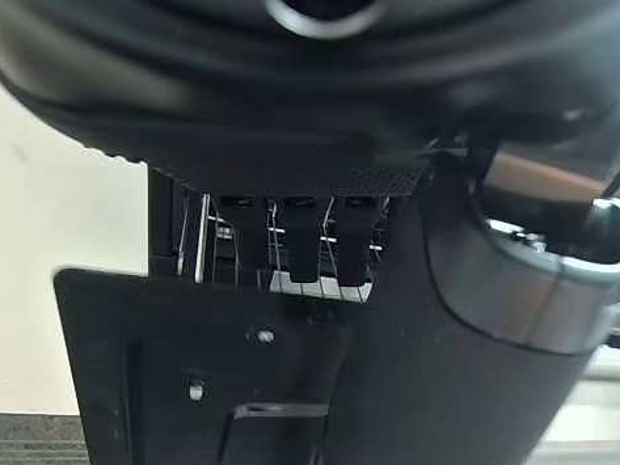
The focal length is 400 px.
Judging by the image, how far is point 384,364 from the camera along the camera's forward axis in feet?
0.25

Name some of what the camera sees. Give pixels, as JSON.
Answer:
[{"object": "black dishwasher door", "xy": [174, 435]}]

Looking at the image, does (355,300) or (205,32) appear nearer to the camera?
(205,32)

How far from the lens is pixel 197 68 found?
5.2 centimetres

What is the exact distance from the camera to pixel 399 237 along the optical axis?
71 millimetres

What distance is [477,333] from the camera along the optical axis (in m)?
0.06

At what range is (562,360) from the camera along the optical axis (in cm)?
6.3

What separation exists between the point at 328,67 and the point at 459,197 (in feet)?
0.09

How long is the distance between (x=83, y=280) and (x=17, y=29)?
0.06m

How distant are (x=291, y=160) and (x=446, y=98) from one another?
2.7 cm

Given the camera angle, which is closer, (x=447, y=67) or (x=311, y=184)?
(x=447, y=67)

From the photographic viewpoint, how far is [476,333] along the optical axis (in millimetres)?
63

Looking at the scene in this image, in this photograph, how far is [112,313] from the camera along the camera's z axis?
9.7cm

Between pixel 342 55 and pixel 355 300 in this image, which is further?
pixel 355 300

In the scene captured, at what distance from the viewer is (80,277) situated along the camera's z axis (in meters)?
0.09

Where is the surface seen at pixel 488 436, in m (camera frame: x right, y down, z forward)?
(0.034, 0.039, 0.071)

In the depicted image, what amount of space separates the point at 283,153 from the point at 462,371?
4.8cm

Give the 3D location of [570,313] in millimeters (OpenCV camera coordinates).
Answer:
(41, 13, 59)
